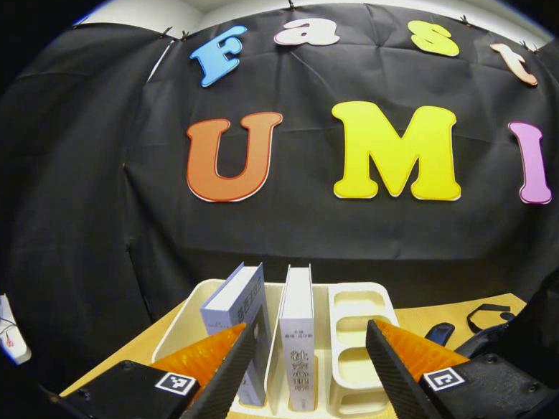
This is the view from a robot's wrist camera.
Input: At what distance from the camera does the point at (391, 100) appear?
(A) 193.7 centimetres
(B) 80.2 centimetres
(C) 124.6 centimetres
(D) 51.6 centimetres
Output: D
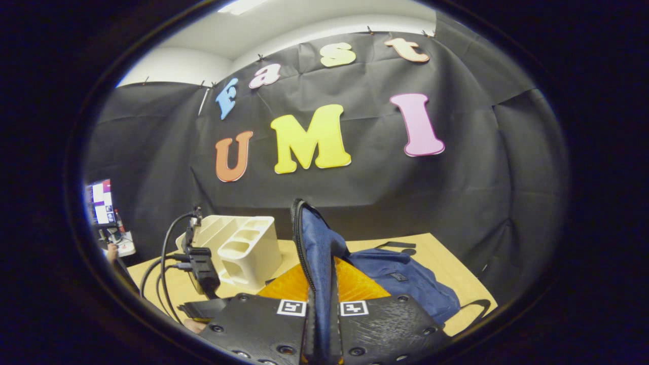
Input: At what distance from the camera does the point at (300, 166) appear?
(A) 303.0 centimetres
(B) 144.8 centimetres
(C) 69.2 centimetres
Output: C
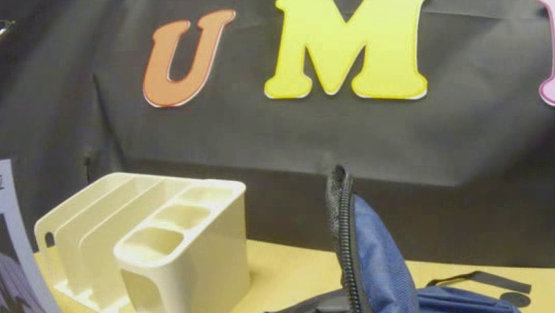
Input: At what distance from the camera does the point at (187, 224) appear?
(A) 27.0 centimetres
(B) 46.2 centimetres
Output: B
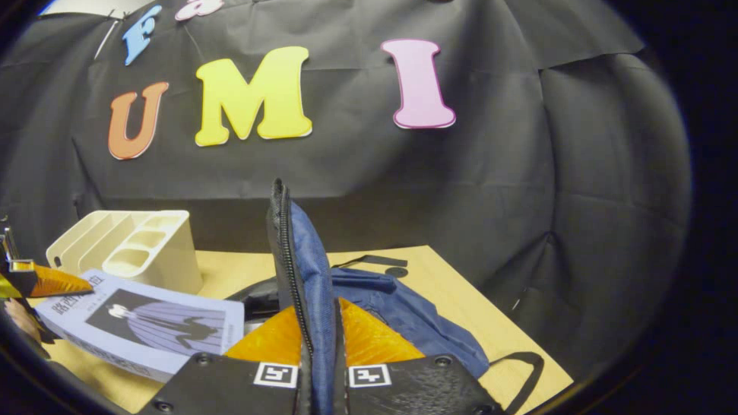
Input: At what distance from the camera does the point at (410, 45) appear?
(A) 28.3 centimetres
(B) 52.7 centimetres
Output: B
